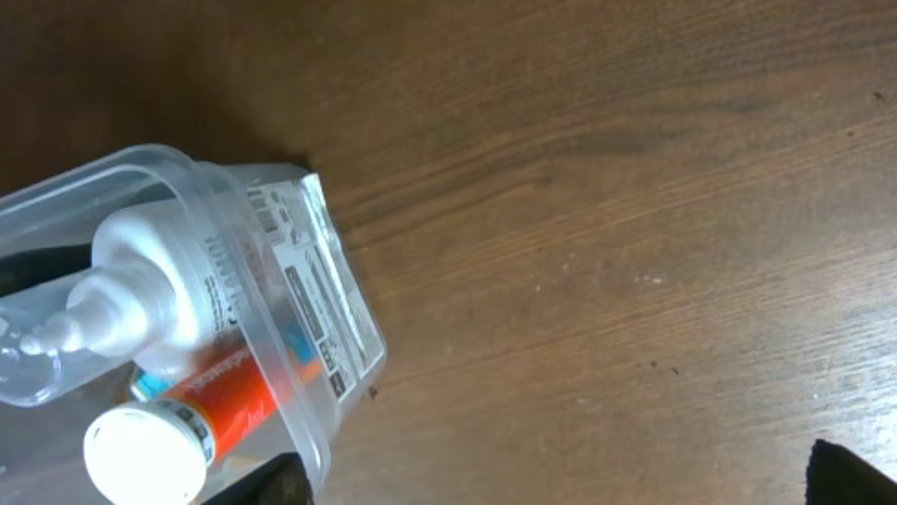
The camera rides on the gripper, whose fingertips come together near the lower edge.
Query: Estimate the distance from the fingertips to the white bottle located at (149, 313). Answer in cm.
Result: about 15.4cm
